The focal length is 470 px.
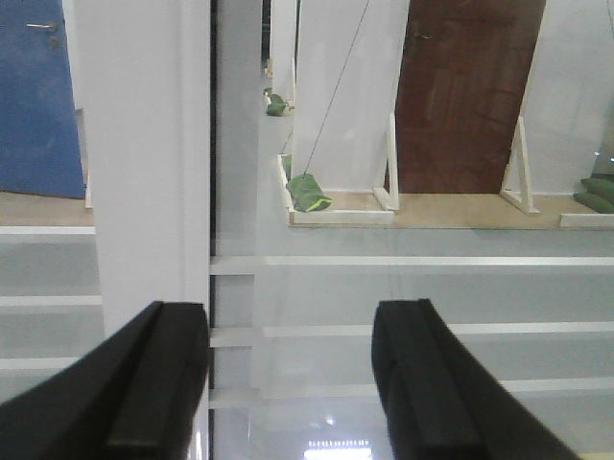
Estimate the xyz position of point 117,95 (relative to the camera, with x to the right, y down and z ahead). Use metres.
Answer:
(-0.117, -0.073, 0.310)

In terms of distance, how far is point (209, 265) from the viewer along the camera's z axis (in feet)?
1.198

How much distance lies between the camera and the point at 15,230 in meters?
0.352

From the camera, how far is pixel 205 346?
0.360ft

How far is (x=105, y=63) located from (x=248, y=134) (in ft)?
0.337

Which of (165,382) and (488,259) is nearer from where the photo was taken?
(165,382)

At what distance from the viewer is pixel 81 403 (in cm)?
7.2

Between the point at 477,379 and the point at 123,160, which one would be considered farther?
the point at 123,160

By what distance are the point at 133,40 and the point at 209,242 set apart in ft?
0.497

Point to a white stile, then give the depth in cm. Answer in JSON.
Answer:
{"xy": [145, 163], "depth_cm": 32.6}

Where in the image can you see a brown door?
[465,96]

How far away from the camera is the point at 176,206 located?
1.126ft

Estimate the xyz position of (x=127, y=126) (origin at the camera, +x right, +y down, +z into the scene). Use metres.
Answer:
(-0.113, -0.054, 0.317)

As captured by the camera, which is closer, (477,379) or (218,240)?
(477,379)

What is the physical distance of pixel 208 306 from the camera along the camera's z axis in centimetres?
37.5

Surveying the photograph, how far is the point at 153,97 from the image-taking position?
1.025 feet

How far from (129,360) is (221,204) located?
275mm

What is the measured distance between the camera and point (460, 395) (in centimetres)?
8.0
